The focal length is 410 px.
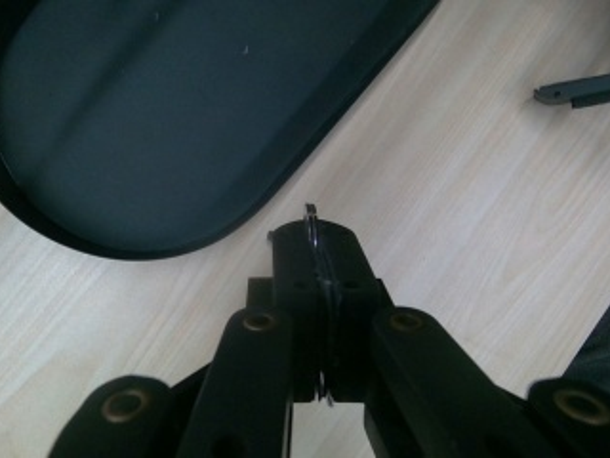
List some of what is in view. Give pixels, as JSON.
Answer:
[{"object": "thin metal ring", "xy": [311, 222]}]

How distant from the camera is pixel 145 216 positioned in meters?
0.21

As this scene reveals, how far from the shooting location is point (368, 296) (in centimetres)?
8.4

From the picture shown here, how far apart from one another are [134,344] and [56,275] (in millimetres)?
54

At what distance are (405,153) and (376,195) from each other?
30 millimetres

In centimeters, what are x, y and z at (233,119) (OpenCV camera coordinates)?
(-3.9, -5.9, 22.0)

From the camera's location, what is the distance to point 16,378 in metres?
0.20

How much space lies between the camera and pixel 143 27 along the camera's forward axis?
0.21 m

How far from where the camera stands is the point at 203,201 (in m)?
0.22

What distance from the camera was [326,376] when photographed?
87 millimetres

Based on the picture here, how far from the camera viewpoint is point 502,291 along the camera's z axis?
26.3 centimetres

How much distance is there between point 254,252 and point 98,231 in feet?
0.27

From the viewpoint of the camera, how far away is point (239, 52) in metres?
0.22

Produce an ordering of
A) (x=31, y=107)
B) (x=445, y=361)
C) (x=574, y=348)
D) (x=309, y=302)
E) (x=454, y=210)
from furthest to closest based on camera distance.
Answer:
(x=574, y=348) → (x=454, y=210) → (x=31, y=107) → (x=309, y=302) → (x=445, y=361)

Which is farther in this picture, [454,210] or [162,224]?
[454,210]

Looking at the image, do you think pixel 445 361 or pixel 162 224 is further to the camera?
pixel 162 224

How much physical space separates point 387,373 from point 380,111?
195 millimetres

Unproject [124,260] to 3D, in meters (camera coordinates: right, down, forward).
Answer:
(-0.090, 0.016, 0.198)
